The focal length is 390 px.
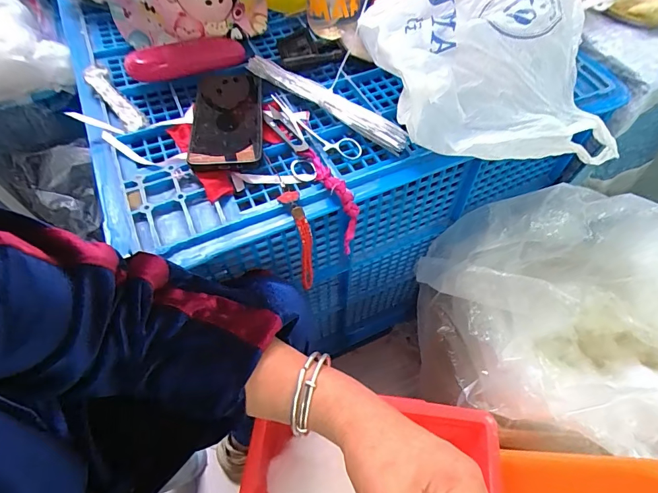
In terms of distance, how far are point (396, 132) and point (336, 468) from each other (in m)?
0.346

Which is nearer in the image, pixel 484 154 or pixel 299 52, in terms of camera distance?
pixel 484 154

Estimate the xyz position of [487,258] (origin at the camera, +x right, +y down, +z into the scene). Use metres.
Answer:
(0.217, 0.016, 0.532)

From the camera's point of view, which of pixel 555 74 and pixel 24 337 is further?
pixel 555 74

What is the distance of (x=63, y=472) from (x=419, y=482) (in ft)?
0.848

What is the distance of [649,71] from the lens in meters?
0.519

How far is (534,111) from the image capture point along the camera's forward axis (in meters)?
0.413

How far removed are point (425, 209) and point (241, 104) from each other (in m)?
0.335

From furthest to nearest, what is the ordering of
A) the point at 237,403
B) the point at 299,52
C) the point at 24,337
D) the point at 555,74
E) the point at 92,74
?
the point at 299,52 > the point at 92,74 > the point at 555,74 > the point at 237,403 > the point at 24,337

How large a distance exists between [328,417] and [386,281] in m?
0.407

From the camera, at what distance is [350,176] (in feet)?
1.425

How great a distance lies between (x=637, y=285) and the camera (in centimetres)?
54.6

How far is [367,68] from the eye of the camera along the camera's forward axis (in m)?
0.537

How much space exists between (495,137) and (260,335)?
0.321 meters

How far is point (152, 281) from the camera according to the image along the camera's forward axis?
327 millimetres

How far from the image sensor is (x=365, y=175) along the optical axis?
17.04 inches

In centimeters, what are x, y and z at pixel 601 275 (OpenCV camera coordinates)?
(39.4, 4.3, 55.6)

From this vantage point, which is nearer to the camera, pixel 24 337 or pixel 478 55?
pixel 24 337

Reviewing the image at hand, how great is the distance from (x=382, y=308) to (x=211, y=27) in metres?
0.548

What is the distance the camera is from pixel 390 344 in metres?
0.850

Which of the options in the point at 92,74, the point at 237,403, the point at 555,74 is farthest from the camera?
the point at 92,74

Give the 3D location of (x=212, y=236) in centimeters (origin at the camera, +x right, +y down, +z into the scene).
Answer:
(-11.5, -0.9, 39.4)

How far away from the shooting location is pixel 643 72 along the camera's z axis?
1.699 feet
